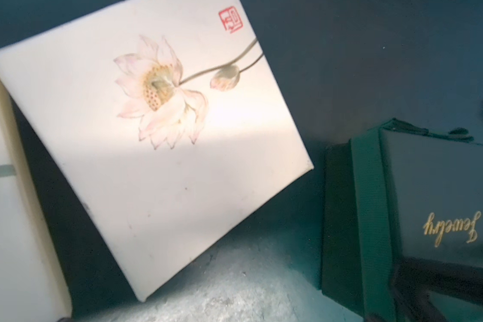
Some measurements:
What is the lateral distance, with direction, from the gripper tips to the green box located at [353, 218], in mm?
69 millimeters right.
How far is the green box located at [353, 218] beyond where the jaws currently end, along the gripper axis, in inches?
~2.1 inches.
